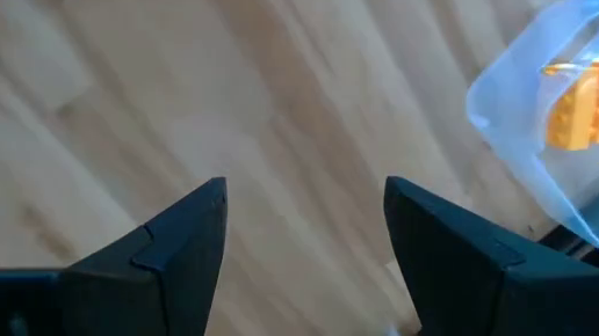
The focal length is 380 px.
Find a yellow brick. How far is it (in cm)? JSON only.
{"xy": [590, 102], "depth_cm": 28.6}
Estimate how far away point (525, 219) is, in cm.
34.6
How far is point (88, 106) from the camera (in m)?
0.241
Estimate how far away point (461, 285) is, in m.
0.070
